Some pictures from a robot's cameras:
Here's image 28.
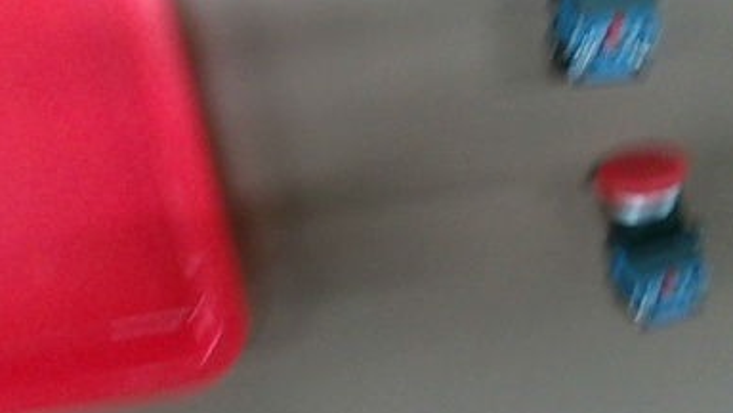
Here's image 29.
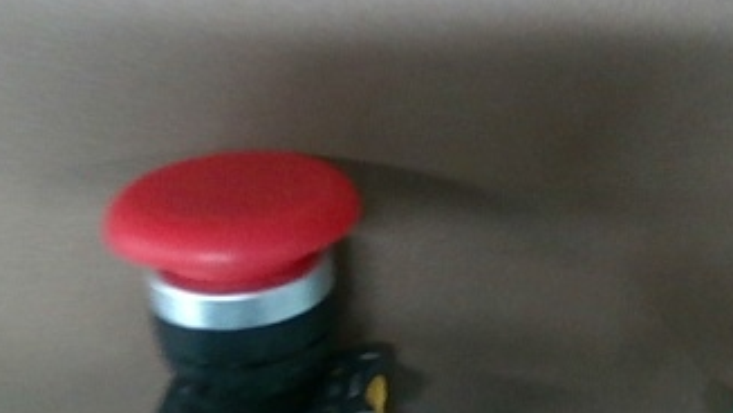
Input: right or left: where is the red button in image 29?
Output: Left.
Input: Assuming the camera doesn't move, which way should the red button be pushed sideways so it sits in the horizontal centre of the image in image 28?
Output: Left.
